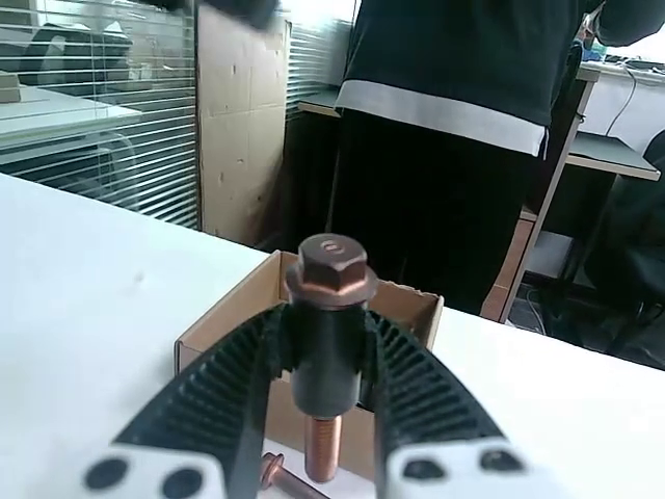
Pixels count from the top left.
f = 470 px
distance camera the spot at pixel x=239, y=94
Roughly 119.6 centimeters
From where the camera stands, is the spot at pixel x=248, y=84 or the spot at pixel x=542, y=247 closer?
The spot at pixel x=248, y=84
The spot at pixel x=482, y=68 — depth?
Roughly 64.6 centimeters
